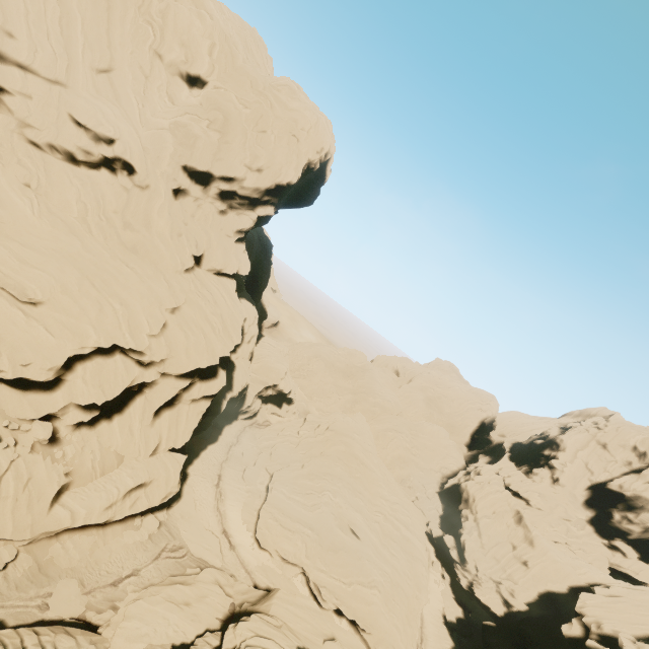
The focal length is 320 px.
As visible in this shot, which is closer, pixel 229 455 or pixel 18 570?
pixel 18 570

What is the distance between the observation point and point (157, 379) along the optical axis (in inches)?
1093

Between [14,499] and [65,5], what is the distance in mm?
35797

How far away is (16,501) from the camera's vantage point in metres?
19.9

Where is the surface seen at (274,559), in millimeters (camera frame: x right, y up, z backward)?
(-5554, -25976, -35906)

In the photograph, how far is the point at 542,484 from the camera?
53812 millimetres

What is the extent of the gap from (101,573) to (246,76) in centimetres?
4544

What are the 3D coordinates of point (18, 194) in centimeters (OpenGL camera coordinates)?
(-2267, 966, -2406)

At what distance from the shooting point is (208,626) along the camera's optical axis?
2058 cm

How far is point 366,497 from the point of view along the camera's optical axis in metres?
43.7

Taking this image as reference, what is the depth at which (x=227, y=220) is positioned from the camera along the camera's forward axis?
34.2 m

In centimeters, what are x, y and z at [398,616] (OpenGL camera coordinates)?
(815, -3232, -3597)

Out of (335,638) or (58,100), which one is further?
(58,100)

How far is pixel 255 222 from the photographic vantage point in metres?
35.9

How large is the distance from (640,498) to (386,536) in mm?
36522

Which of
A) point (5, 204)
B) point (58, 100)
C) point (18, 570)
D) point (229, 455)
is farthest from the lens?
point (229, 455)

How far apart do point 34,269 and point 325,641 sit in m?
30.5

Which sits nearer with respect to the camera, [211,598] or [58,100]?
[211,598]

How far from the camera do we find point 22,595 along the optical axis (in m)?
19.5

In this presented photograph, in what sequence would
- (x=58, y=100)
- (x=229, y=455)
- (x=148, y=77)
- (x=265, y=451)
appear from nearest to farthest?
(x=58, y=100)
(x=148, y=77)
(x=229, y=455)
(x=265, y=451)

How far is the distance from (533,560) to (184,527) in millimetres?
48095

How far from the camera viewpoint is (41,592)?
20.3 meters

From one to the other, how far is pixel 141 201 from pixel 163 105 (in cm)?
984
